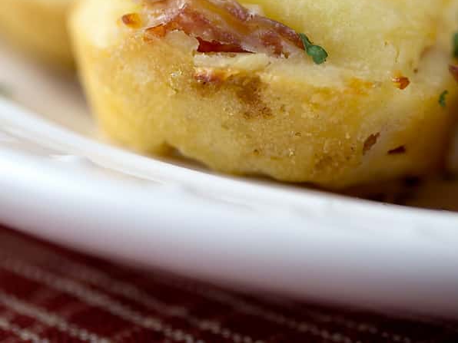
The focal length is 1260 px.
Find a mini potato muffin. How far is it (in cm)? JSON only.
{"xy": [267, 57], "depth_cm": 14.5}
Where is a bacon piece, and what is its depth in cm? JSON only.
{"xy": [213, 20], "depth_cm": 14.5}
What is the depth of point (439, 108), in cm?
15.0
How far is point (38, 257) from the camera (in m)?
0.17
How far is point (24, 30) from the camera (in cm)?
21.1
